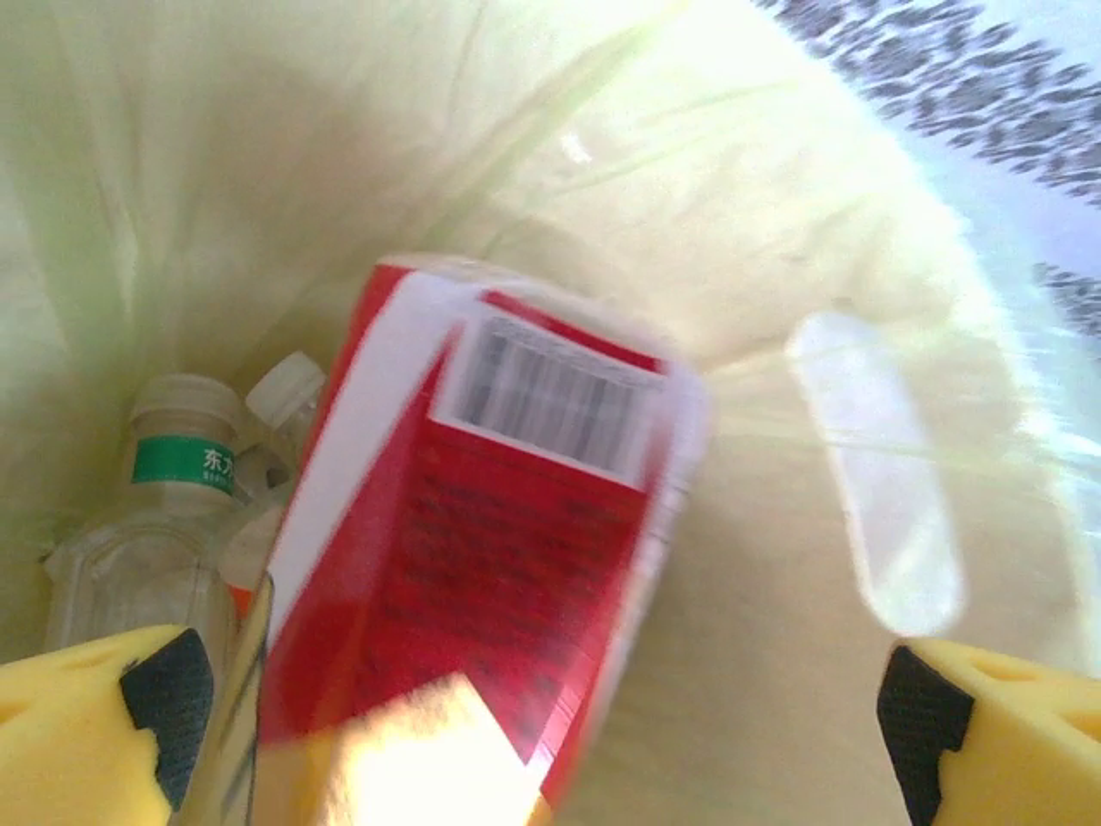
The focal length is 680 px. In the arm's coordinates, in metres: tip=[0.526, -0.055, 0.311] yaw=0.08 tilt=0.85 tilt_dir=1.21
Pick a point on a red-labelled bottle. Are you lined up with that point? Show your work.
Red-labelled bottle: pixel (501, 570)
Going straight down, the gripper lands at: (511, 661)
Offset right in the image ≈ -0.003 m
Offset up in the image ≈ 0.013 m
Image right, in the arm's axes = (cos(yaw), sin(yaw)) = (cos(0.08), sin(0.08)) = (0.997, 0.080)
Image up, in the arm's axes = (-sin(yaw), cos(yaw)) = (-0.080, 0.997)
Move = offset right × image right + offset up × image up = -0.003 × (0.997, 0.080) + 0.013 × (-0.080, 0.997) = (-0.004, 0.013) m
New position = tip + move = (0.526, -0.055) + (-0.004, 0.013) = (0.522, -0.042) m
Distance to move = √((-0.004)² + 0.013²) = 0.014 m
Lined up (within 0.02 m)? 0.014 < 0.02, so yes
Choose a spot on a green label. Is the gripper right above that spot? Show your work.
Green label: pixel (174, 460)
Going straight down, the gripper lands at: (511, 661)
Offset right in the image ≈ -0.060 m
Offset up in the image ≈ 0.062 m
Image right, in the arm's axes = (cos(yaw), sin(yaw)) = (cos(0.08), sin(0.08)) = (0.997, 0.080)
Image up, in the arm's axes = (-sin(yaw), cos(yaw)) = (-0.080, 0.997)
Move = offset right × image right + offset up × image up = -0.060 × (0.997, 0.080) + 0.062 × (-0.080, 0.997) = (-0.065, 0.057) m
New position = tip + move = (0.526, -0.055) + (-0.065, 0.057) = (0.461, 0.002) m
Distance to move = √((-0.065)² + 0.057²) = 0.086 m
Lined up (within 0.02 m)? 0.086 ≥ 0.02, so no
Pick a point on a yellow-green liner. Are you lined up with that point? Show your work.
Yellow-green liner: pixel (809, 226)
Going straight down, the gripper lands at: (511, 661)
Offset right in the image ≈ 0.076 m
Offset up in the image ≈ 0.098 m
Image right, in the arm's axes = (cos(yaw), sin(yaw)) = (cos(0.08), sin(0.08)) = (0.997, 0.080)
Image up, in the arm's axes = (-sin(yaw), cos(yaw)) = (-0.080, 0.997)
Move = offset right × image right + offset up × image up = 0.076 × (0.997, 0.080) + 0.098 × (-0.080, 0.997) = (0.068, 0.104) m
New position = tip + move = (0.526, -0.055) + (0.068, 0.104) = (0.594, 0.049) m
Distance to move = √(0.068² + 0.104²) = 0.124 m
Lined up (within 0.02 m)? 0.124 ≥ 0.02, so no
